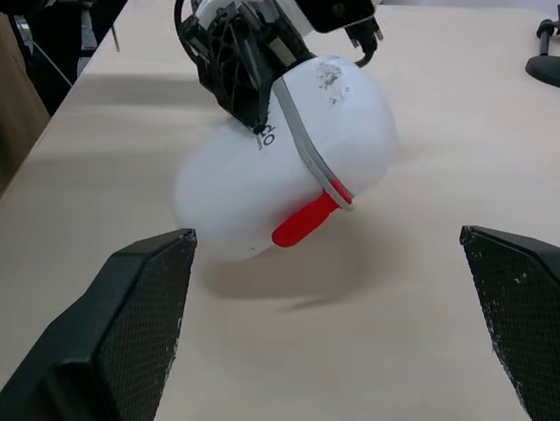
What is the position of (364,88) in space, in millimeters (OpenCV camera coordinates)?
(35, -51, 164)

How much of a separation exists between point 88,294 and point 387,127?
0.130 meters

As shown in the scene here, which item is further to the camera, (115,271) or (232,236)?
(232,236)

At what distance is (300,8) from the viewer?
233 mm

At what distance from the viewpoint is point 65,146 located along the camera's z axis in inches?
11.36

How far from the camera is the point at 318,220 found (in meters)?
0.165

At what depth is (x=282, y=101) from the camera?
0.563ft

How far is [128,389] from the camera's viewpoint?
6.5 centimetres

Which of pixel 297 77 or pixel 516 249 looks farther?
pixel 297 77

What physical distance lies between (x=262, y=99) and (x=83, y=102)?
0.846 ft

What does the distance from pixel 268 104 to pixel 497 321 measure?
0.419 ft

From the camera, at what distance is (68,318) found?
62mm

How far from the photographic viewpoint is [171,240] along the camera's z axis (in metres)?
0.087

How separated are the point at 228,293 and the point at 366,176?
0.267 feet

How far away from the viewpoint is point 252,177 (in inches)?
6.48

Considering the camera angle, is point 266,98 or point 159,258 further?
point 266,98

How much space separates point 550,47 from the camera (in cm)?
52.2

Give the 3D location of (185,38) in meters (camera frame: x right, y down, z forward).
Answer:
(-0.056, -0.102, 0.234)

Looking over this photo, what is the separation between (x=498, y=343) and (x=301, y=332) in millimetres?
93

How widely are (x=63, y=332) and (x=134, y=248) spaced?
2.3 cm

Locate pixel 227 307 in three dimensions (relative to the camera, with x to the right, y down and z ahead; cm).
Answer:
(-2.3, 4.3, 17.4)
